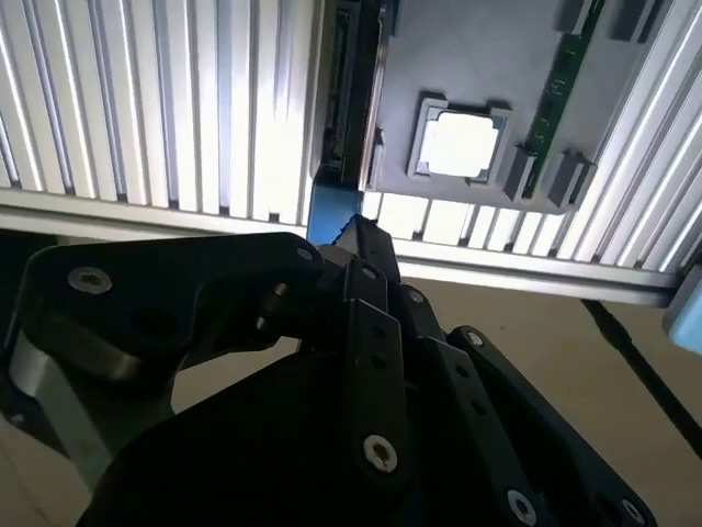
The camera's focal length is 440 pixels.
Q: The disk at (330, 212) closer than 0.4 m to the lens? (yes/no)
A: yes
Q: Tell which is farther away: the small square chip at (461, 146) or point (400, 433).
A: the small square chip at (461, 146)
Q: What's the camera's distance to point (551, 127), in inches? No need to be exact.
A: about 11 in
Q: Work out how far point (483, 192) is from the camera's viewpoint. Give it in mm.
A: about 333 mm
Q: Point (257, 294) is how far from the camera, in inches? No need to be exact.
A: about 4 in
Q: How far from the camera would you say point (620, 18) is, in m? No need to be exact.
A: about 0.26 m
